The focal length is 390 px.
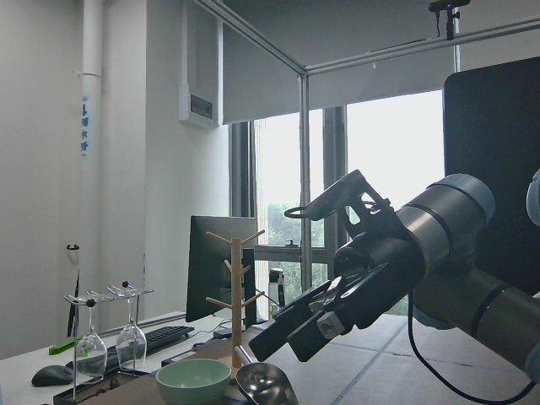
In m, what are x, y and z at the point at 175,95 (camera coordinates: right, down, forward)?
(-0.656, -0.757, 2.726)

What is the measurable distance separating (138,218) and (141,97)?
2.527 ft

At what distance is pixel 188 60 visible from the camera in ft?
9.066

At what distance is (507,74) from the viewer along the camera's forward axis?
210.8 centimetres

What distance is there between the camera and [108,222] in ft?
8.602

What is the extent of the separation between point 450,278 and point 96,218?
2.522 m

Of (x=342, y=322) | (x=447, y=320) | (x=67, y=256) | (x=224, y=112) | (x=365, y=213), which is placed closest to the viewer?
(x=342, y=322)

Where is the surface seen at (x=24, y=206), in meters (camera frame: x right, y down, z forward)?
(-1.608, 0.010, 2.556)

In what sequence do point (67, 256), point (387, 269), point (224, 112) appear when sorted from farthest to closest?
point (224, 112) > point (67, 256) > point (387, 269)

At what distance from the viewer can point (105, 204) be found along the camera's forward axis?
103.52 inches

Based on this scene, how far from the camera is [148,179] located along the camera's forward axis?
2505mm

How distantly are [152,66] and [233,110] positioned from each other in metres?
0.725

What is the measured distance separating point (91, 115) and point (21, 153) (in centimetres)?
52.1

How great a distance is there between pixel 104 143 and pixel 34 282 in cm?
103.6

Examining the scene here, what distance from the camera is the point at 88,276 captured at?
2.574 metres

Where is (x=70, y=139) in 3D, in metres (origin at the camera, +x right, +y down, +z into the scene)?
(-1.433, -0.467, 2.811)

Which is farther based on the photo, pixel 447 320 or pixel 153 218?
pixel 153 218

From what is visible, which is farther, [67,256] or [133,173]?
[67,256]

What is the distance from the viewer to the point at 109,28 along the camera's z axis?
8.546 feet

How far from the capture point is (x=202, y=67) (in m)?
2.919

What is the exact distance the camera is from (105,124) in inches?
103.30

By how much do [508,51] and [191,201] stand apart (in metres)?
2.194

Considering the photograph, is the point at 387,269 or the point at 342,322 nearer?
the point at 342,322
